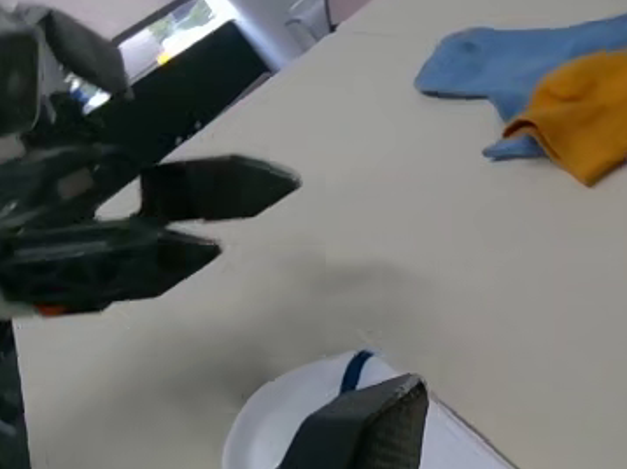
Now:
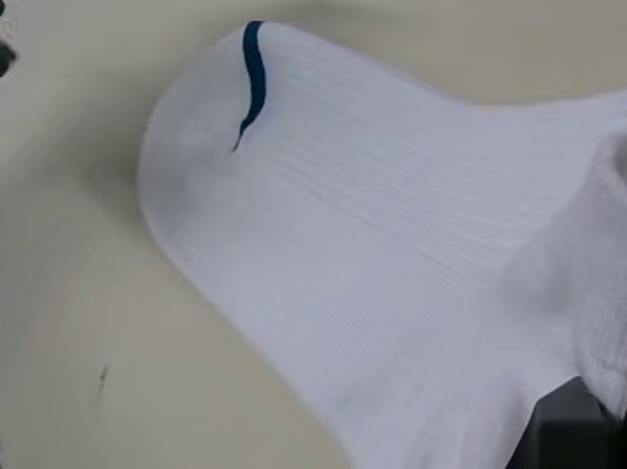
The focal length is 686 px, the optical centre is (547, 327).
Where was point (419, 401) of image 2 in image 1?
out of view
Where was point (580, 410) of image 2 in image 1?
out of view
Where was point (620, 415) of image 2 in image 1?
out of view
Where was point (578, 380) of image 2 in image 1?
out of view
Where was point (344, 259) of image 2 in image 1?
out of view
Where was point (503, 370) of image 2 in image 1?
out of view
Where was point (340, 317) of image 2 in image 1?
out of view
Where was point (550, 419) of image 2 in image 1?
on the gripper
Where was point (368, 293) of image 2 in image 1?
out of view
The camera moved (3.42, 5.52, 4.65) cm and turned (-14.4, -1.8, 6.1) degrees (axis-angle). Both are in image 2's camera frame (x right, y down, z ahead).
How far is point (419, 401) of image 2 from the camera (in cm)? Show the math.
In image 1: out of view, so can't triangulate
Estimated depth ≈ 13.0 cm
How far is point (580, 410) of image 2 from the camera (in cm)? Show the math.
In image 1: out of view, so can't triangulate
Estimated depth ≈ 7.8 cm
